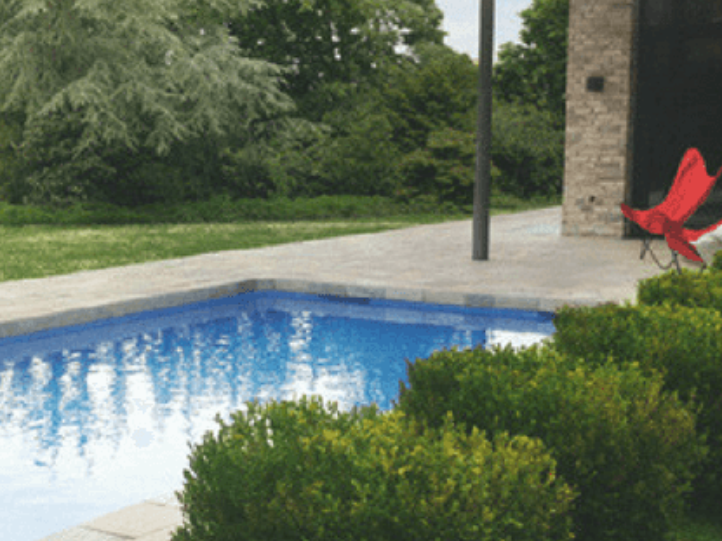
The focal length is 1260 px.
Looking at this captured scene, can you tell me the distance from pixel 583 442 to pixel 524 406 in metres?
0.21

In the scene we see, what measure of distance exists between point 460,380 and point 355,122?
1882 cm

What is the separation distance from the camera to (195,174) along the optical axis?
20.7 m

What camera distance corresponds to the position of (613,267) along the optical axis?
11.5 m

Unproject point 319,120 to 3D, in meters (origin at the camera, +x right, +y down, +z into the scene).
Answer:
(-0.82, -2.93, 24.70)

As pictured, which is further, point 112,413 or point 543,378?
point 112,413

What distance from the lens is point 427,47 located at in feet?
78.7

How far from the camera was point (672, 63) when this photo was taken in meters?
13.7

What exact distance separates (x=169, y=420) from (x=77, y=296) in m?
2.98

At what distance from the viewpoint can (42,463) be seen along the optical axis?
635cm

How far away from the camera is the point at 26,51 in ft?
64.0

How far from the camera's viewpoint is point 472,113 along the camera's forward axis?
69.0 ft

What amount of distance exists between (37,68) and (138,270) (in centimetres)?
915

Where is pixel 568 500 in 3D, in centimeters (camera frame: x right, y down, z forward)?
(50, 55, 307)

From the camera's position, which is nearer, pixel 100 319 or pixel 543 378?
pixel 543 378

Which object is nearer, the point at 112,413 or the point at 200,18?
the point at 112,413

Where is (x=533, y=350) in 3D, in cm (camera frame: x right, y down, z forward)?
(56, 26, 417)

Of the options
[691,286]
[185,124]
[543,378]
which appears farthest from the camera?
[185,124]

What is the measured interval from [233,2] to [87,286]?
12.1 m

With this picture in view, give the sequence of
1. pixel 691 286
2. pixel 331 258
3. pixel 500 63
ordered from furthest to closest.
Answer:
pixel 500 63, pixel 331 258, pixel 691 286

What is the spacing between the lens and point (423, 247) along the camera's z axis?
44.6 feet

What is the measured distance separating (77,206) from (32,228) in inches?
62.3

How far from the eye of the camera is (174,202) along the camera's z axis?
1986 cm
